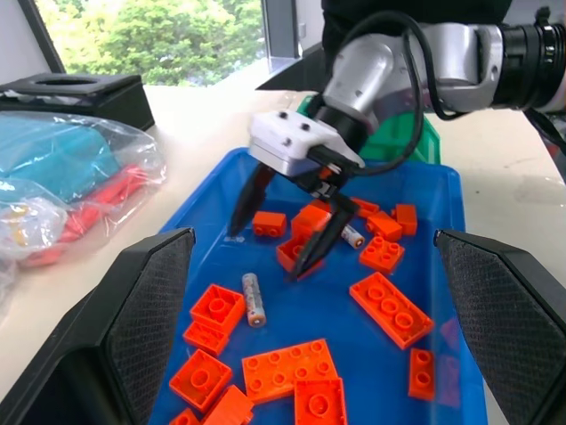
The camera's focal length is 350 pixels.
How much further from the camera does the spot at pixel (105,108) appear to be than the battery located at (252,298)? Measure in cm.
22.7

Depth of the spot at pixel (515,233) from the viewer? Measure in cm.
30.5

Give the 3D distance separating the spot at pixel (343,147) and the battery located at (252,298). Measure in cm.
13.3

What distance is the spot at pixel (117,273) from the camera at? Measure in cm.
7.0

Tell which is farther away: the spot at pixel (61,273) or the spot at pixel (285,363).
spot at pixel (61,273)

How far apart are the spot at pixel (117,273) and the spot at pixel (105,108) in real space, point to point? Measure in cm.
50.9

